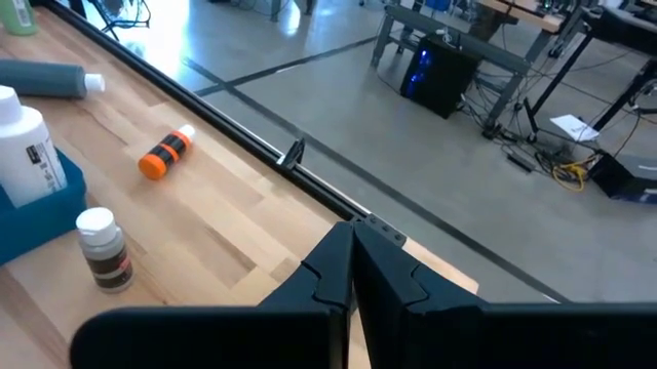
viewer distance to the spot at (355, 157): 6.8 feet
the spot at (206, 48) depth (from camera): 8.9 feet
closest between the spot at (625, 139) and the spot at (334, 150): the spot at (334, 150)
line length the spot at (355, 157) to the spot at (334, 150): 0.5 feet
